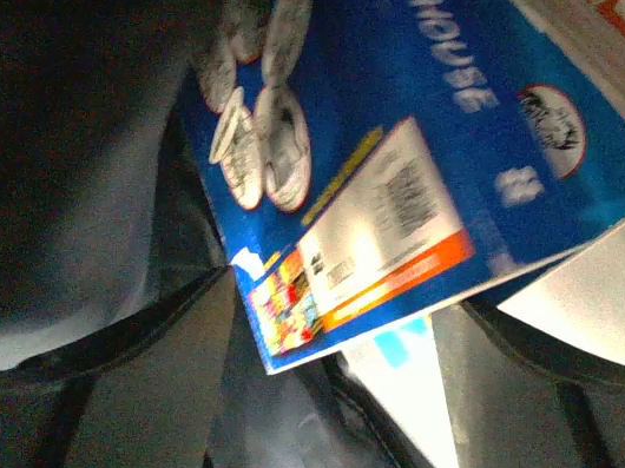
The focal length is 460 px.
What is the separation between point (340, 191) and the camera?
124 millimetres

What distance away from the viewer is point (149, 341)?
89mm

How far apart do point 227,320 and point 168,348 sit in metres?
0.05

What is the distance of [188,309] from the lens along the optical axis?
0.351 ft

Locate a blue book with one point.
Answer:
[432,143]

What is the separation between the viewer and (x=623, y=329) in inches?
5.55

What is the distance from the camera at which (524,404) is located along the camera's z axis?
0.241 feet

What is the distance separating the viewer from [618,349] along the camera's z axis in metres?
0.14

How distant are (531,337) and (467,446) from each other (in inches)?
1.35

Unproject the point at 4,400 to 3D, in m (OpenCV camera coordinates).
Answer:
(-0.032, 0.017, 0.050)

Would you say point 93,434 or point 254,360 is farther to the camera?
point 254,360

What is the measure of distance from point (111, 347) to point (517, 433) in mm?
72

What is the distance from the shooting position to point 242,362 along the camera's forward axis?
0.22 meters

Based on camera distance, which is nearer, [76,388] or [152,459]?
[76,388]

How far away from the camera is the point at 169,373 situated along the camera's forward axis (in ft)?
0.31

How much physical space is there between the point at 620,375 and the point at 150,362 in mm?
78

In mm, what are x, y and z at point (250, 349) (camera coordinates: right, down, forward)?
(-29, 55, 222)

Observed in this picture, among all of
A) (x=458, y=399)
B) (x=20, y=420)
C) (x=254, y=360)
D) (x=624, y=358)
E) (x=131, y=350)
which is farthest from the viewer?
(x=254, y=360)
